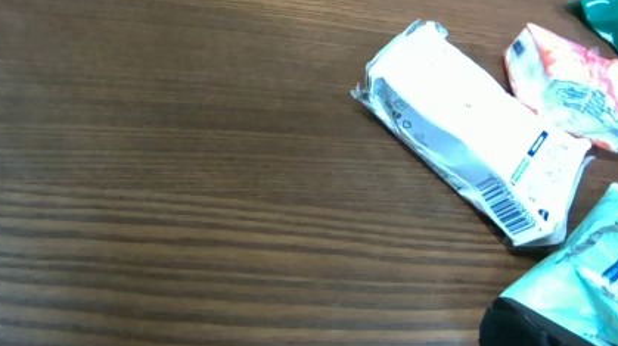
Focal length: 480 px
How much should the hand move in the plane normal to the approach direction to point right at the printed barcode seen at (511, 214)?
right by 5 inches, then down by 2 inches
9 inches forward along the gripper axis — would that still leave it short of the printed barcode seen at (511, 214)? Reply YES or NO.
NO
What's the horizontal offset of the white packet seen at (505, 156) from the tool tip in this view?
right by 5 inches
